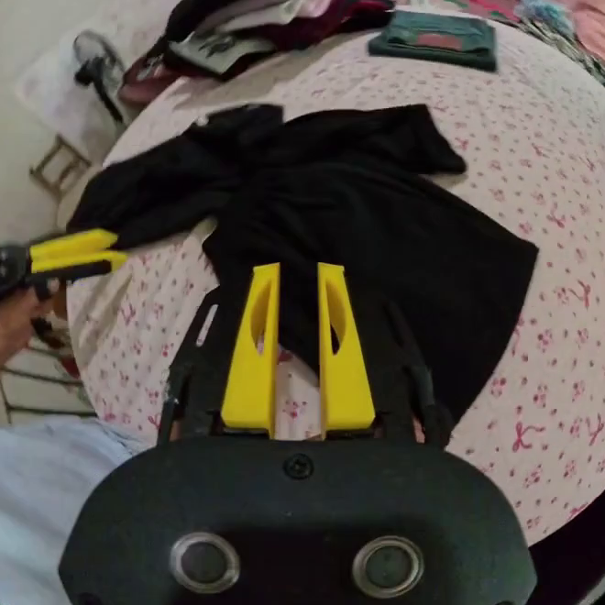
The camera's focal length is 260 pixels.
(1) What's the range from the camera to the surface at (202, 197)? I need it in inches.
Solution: It's 11.0 inches away.
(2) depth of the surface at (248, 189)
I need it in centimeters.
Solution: Approximately 26.0 centimeters.
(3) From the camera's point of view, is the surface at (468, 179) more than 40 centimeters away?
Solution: No.
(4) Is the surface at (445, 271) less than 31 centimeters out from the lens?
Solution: Yes.
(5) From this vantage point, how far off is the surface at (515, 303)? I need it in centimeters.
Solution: The depth is 16.9 centimeters.
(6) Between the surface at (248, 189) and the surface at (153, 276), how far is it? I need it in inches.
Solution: My estimate is 6.2 inches.
